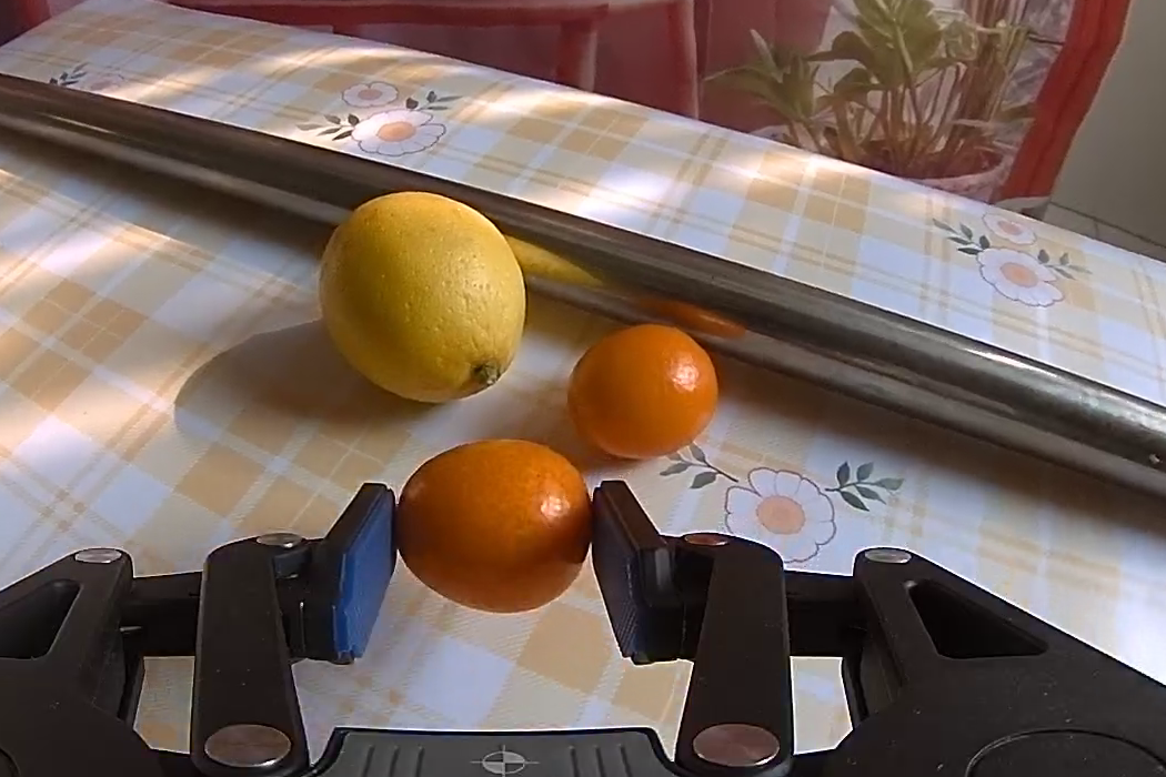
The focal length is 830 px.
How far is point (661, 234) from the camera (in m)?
0.303
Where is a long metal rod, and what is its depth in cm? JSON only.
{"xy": [893, 362], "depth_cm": 22.0}
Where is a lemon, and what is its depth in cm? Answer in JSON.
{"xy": [423, 286], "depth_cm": 21.3}
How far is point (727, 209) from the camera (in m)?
0.315
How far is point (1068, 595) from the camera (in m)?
0.180
